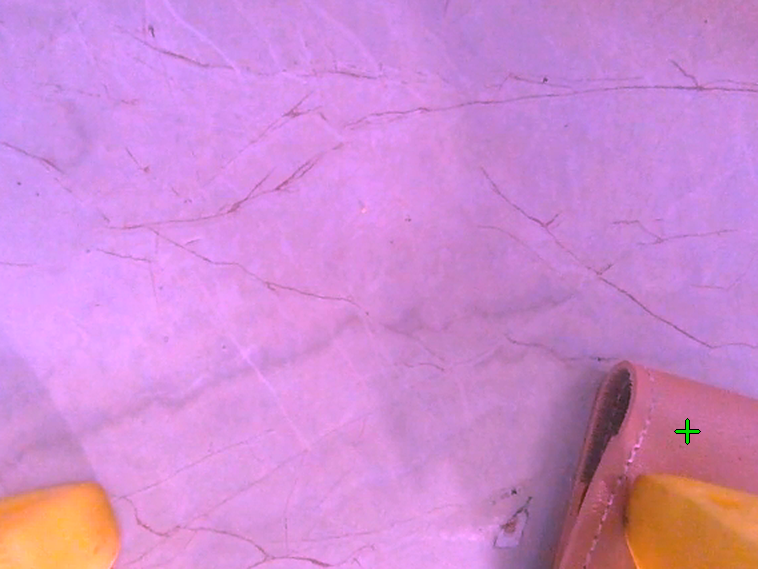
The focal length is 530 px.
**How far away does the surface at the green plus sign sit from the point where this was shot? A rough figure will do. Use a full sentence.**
The surface at the green plus sign lies at roughly 9 cm from the camera.

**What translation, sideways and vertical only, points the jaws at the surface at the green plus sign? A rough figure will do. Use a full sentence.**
To line the gripper up with the surface at the green plus sign, it should move 6 cm right and 1 cm up.

